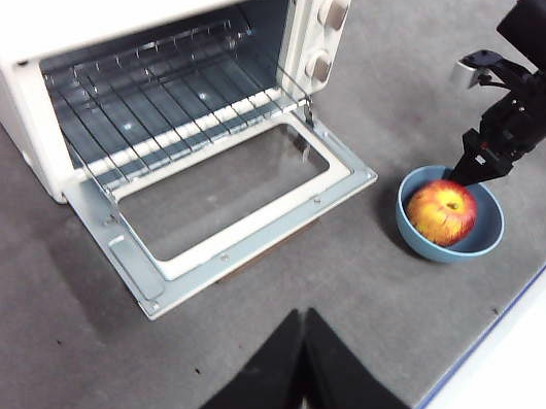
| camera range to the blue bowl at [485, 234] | 0.527 metres. |
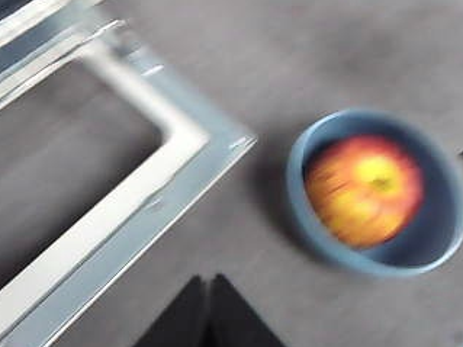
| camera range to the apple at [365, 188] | 0.426 metres. |
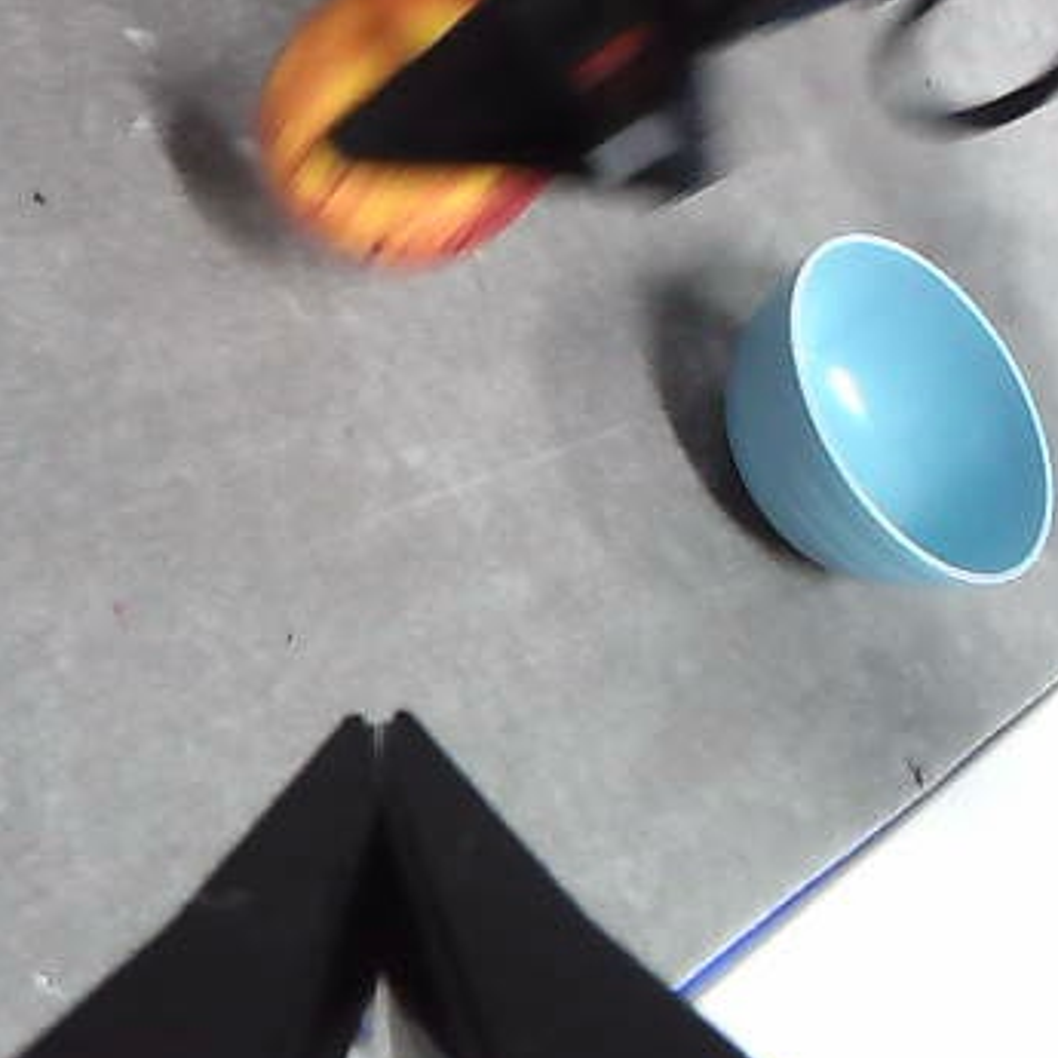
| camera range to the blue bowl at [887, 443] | 0.507 metres. |
